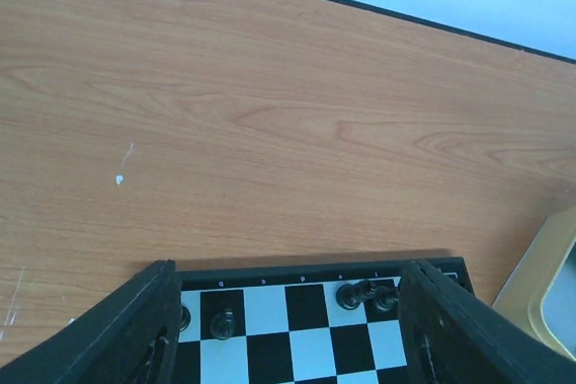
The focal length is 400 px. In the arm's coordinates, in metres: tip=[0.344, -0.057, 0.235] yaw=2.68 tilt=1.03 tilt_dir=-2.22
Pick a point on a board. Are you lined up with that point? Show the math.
Board: pixel (294, 335)
Spot straight below the gripper: (202, 353)
Gap right in the image ~ 0.064 m
Gap up in the image ~ 0.013 m
Image right, in the arm's axes = (cos(yaw), sin(yaw)) = (cos(2.68), sin(2.68)) = (-0.895, 0.445)
Image up, in the arm's axes = (-sin(yaw), cos(yaw)) = (-0.445, -0.895)
Move = gap right * image right + gap up * image up = 0.064 * (-0.895, 0.445) + 0.013 * (-0.445, -0.895) = (-0.063, 0.017) m
Goal = tip + move = (0.344, -0.057) + (-0.063, 0.017) = (0.281, -0.040) m
Distance to move = sqrt((-0.063)**2 + 0.017**2) = 0.065 m
Lined up (within 0.02 m)? 0.065 >= 0.02, so no
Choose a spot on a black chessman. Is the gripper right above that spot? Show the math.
Black chessman: pixel (350, 295)
Spot straight below the gripper: (202, 353)
Gap right in the image ~ 0.106 m
Gap up in the image ~ 0.041 m
Image right, in the arm's axes = (cos(yaw), sin(yaw)) = (cos(2.68), sin(2.68)) = (-0.895, 0.445)
Image up, in the arm's axes = (-sin(yaw), cos(yaw)) = (-0.445, -0.895)
Move = gap right * image right + gap up * image up = 0.106 * (-0.895, 0.445) + 0.041 * (-0.445, -0.895) = (-0.113, 0.010) m
Goal = tip + move = (0.344, -0.057) + (-0.113, 0.010) = (0.231, -0.047) m
Distance to move = sqrt((-0.113)**2 + 0.010**2) = 0.113 m
Lined up (within 0.02 m)? 0.113 >= 0.02, so no
